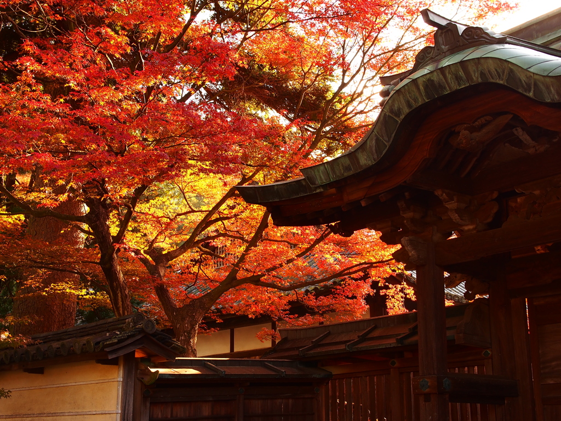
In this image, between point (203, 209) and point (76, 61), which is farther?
point (203, 209)

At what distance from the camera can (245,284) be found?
12125 mm

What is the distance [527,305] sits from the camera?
569cm

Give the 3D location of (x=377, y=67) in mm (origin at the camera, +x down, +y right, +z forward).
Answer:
(-3158, 2152, 12125)

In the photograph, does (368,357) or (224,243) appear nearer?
(368,357)

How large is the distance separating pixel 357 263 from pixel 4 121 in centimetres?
721

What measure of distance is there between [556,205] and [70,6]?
1079 cm

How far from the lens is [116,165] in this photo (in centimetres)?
899

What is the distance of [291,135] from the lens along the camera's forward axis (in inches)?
586

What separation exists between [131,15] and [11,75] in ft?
20.8

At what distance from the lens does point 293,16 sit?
1143cm

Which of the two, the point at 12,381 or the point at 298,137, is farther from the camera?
the point at 298,137

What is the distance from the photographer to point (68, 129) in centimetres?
966

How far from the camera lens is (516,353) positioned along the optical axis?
5.52 metres

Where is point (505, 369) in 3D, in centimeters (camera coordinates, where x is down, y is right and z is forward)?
(159, 225, 548)

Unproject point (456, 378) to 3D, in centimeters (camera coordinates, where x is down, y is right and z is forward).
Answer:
(144, 152, 471)

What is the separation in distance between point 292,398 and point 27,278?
8.40m

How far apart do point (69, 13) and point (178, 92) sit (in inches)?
143

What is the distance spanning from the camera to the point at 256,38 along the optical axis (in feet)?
42.4

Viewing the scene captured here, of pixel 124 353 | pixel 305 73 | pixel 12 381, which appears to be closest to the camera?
pixel 124 353

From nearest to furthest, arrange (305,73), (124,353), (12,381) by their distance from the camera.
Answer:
1. (124,353)
2. (12,381)
3. (305,73)

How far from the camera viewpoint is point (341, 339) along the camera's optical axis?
8375 millimetres

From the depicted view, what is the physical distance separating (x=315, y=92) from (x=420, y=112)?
11114 mm
